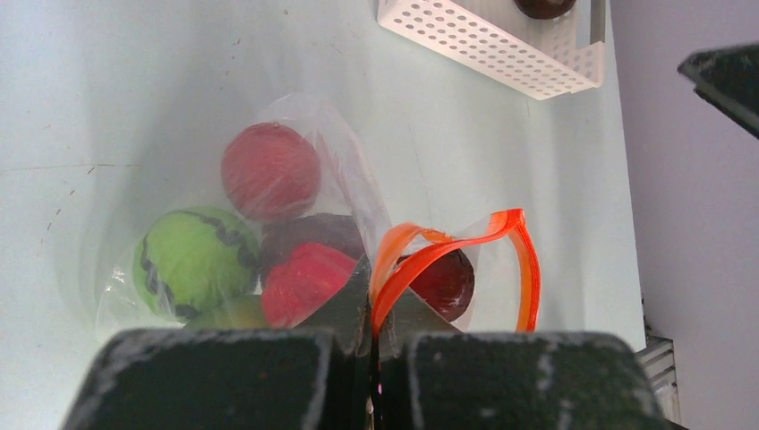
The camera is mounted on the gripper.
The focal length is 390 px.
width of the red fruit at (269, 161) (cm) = 8.2
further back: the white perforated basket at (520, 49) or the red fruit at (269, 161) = white perforated basket
